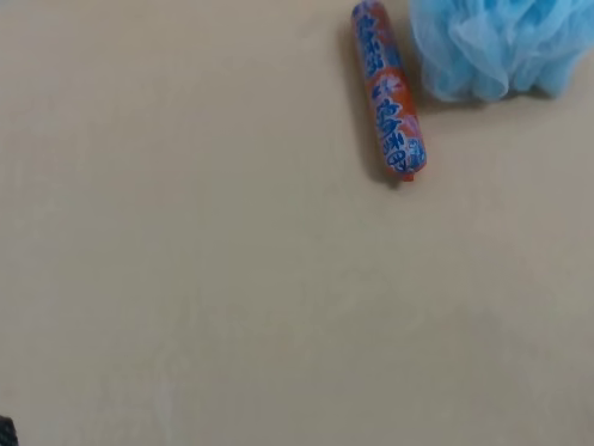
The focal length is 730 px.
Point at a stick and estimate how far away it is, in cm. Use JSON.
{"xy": [390, 90], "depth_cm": 47.8}
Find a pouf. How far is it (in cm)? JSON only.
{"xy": [506, 44], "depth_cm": 45.2}
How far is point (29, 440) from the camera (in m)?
0.40
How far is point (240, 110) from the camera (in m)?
0.52
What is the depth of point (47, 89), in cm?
55.2
